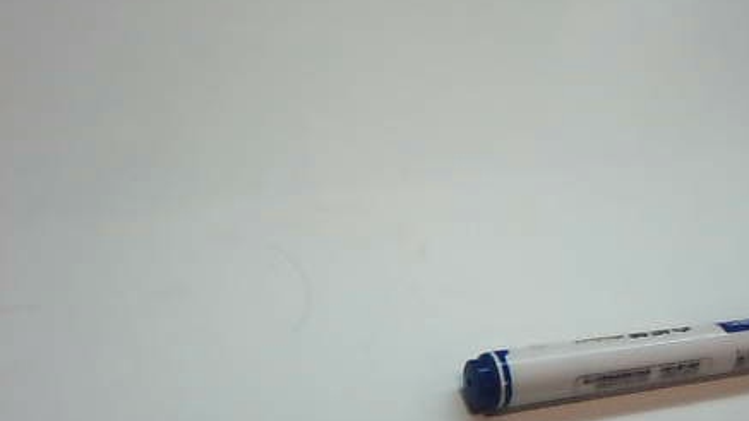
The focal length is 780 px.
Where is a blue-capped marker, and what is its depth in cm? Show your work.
Pixel: (552, 373)
Opposite edges: (673, 327), (681, 383)
Size in pixels = sqrt((681 - 673)^2 + (383 - 327)^2) = 57 px
True size ≈ 1.6 cm
Depth = focal length * true size / size in pixels = 780 * 1.6 / 57 = 21.9 cm
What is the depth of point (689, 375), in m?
0.226
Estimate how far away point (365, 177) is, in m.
0.269
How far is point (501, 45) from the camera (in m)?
0.343
